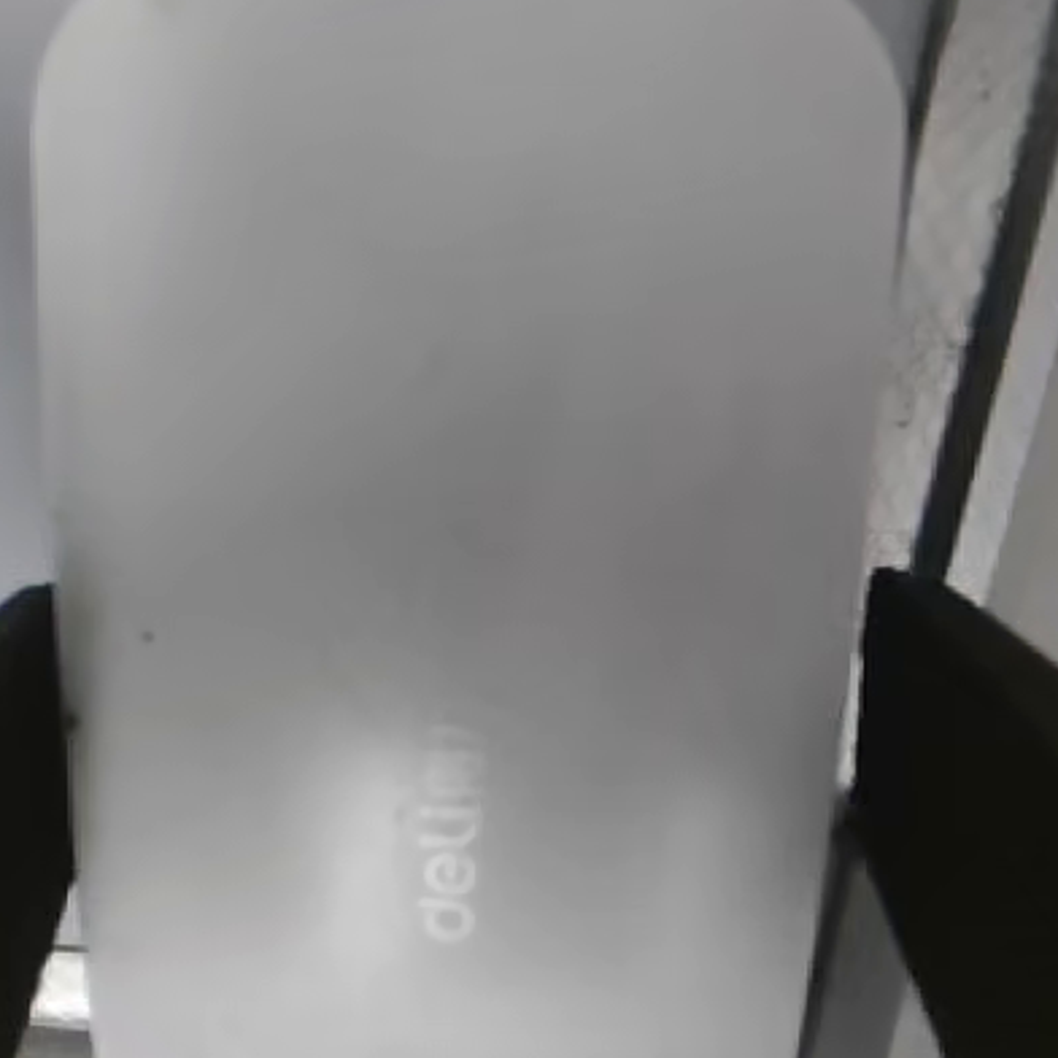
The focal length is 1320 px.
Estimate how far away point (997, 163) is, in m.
0.12
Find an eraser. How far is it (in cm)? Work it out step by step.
Pixel: (465, 330)
Opposite edges: (55, 502), (865, 502)
Apparent size = 865 - 55 = 810 px
Actual size: about 6.3 cm
Depth = focal length * actual size / apparent size = 1320 * 6.3 / 810 = 10.3 cm
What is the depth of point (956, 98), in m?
0.12
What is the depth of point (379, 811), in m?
0.11
